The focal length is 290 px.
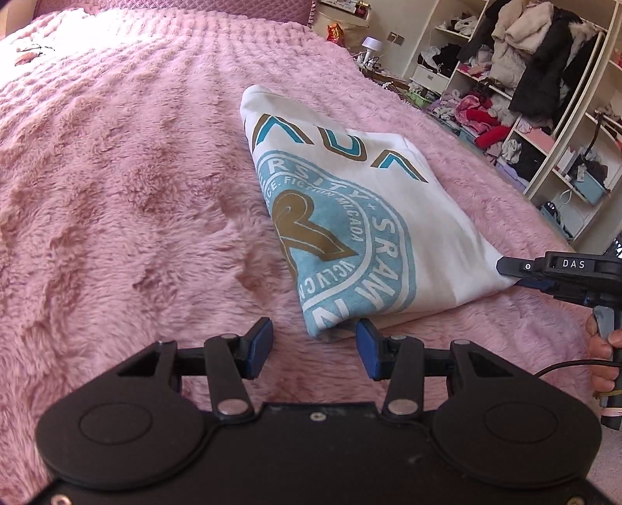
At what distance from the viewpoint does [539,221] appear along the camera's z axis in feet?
1.283

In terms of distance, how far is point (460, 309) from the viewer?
20.1 centimetres

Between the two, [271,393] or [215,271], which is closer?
[271,393]

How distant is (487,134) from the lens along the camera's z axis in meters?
1.718

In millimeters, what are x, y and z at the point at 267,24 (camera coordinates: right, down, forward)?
(-276, -1260, 1196)

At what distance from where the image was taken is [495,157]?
1722 mm

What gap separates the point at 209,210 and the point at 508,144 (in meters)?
2.165

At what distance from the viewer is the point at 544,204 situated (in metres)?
1.642

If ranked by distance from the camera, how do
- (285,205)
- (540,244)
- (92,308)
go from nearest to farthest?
(92,308) < (285,205) < (540,244)

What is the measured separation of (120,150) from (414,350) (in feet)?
0.890

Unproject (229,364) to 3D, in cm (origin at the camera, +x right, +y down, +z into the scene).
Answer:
(-2.6, 3.2, 7.9)

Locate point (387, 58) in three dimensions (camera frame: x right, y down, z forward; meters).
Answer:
(0.642, -1.814, 2.176)

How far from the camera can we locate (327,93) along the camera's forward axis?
0.564 meters

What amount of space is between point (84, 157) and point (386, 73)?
1.674 metres

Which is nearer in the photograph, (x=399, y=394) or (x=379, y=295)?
(x=399, y=394)

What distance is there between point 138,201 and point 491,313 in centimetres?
28.5

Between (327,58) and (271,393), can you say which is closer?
(271,393)

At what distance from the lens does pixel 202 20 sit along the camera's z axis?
1.034m

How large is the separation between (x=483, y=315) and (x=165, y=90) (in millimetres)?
482

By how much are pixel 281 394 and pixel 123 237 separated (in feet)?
0.415

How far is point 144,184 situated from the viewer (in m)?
0.185

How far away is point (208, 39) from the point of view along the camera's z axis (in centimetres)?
89.7

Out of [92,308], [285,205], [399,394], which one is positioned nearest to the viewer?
[399,394]
